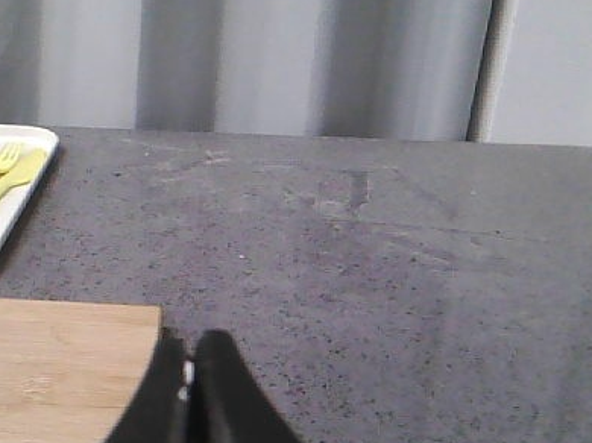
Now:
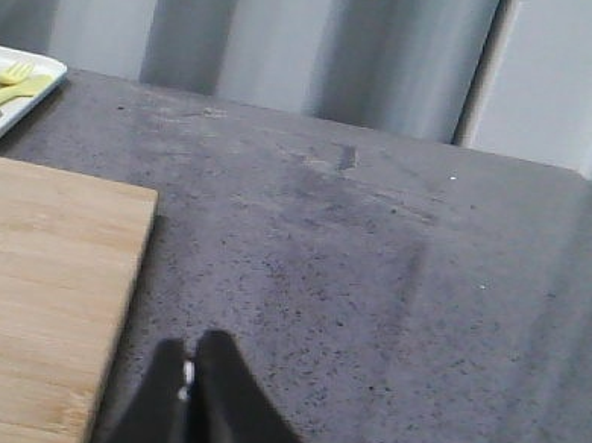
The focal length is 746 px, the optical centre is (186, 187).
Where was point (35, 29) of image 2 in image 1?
[22, 90]
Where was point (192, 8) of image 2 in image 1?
[176, 44]
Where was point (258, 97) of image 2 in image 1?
[259, 122]
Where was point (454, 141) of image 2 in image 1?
[470, 135]
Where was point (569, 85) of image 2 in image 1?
[584, 63]
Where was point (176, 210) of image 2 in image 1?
[184, 315]
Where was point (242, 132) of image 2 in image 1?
[245, 179]
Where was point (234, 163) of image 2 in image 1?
[240, 227]
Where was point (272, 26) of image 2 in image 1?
[262, 49]
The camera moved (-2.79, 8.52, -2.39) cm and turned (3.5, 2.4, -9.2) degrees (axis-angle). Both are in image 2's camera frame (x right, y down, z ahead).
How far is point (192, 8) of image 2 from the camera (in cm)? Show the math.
Match in image 1: (176, 44)
Lens distortion: small
With the camera's turn undone = (176, 44) rotated by (-3.5, -2.4, 9.2) degrees = (164, 88)
Parallax in y = 88 − 8 = 80 px
Pixels from centre = 88 − 187 = -99 px
Depth = (focal length × move down − pixels from centre × move ahead) ÷ parallax = (746 × 8.52 − (-99) × (-2.39)) ÷ 80 = (6355.92 − 236.61) ÷ 80 = 6119.31 ÷ 80 = 76.5 cm
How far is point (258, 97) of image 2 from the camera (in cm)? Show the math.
Match in image 1: (259, 122)
Lens distortion: small
With the camera's turn undone = (259, 122) rotated by (-3.5, -2.4, 9.2) degrees = (233, 178)
Parallax in y = 178 − 97 = 81 px
Pixels from centre = 178 − 187 = -9 px
Depth = (focal length × move down − pixels from centre × move ahead) ÷ parallax = (746 × 8.52 − (-9) × (-2.39)) ÷ 81 = (6355.92 − 21.51) ÷ 81 = 6334.41 ÷ 81 = 78.2 cm
